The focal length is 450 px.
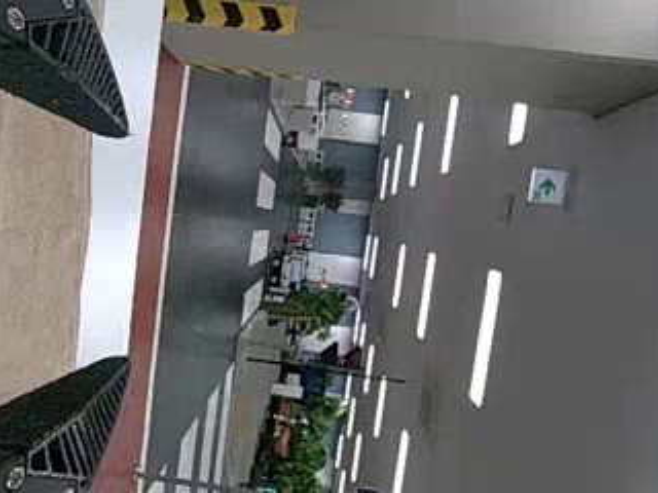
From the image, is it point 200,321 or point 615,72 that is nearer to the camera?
point 615,72

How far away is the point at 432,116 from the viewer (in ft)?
26.142

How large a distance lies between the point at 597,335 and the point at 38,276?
2.942 meters

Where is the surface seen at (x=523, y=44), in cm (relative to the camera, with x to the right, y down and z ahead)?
(89.5, -93.8, 209.9)

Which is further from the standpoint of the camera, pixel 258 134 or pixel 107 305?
pixel 258 134

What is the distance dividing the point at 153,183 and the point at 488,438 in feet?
11.317

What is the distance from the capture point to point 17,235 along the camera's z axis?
0.376 meters

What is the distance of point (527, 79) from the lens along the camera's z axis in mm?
2461

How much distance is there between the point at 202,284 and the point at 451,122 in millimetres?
4358

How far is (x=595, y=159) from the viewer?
2.882m

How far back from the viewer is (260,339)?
879.4 centimetres

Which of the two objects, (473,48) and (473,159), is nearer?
(473,48)

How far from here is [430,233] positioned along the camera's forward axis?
704.5 cm

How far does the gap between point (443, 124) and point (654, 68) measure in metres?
5.236

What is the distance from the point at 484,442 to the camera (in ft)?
13.243

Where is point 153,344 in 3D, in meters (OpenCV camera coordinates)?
(-1.254, 0.696, 3.108)

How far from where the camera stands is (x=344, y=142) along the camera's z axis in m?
12.304

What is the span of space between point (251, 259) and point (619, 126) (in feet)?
17.760

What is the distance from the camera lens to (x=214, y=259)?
466.8cm

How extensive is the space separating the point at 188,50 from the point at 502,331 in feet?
10.827

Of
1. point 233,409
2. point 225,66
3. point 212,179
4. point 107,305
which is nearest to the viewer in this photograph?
point 107,305

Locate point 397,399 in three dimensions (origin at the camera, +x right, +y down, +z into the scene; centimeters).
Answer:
(117.4, 264.5, 777.4)

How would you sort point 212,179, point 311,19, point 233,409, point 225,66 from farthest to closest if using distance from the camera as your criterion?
point 233,409
point 212,179
point 225,66
point 311,19
